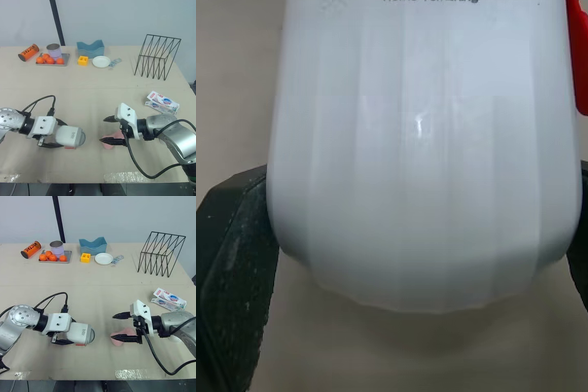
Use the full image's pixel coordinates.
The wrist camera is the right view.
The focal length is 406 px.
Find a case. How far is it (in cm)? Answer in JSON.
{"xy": [423, 126], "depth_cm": 7.2}
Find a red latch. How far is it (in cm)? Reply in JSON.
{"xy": [586, 53], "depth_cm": 9.2}
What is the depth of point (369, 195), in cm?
6.9
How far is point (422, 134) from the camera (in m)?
0.072
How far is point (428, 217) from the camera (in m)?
0.068
